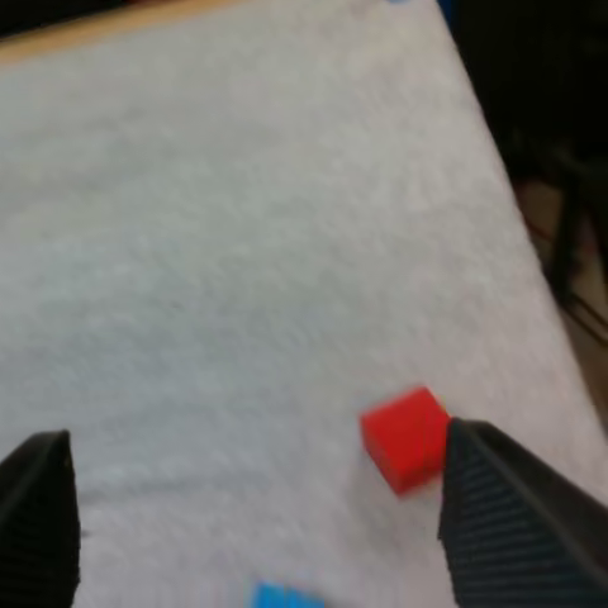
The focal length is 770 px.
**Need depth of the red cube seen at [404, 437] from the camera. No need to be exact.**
40 centimeters.

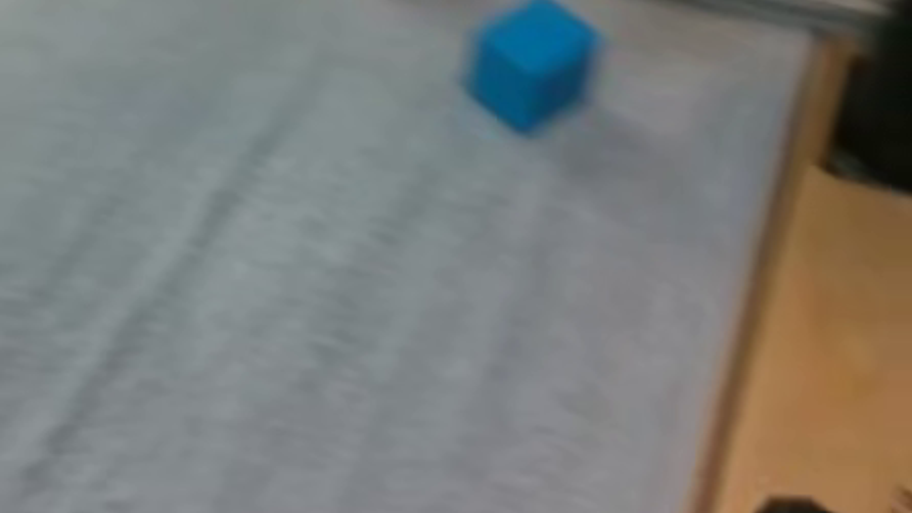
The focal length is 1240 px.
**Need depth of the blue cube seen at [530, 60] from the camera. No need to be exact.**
47 centimeters.

